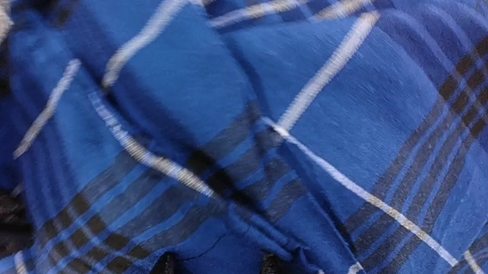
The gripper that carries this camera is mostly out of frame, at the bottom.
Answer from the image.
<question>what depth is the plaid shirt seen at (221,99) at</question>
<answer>Approximately 3.5 in.</answer>
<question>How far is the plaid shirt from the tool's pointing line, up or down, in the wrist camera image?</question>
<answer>2.2 in up.</answer>
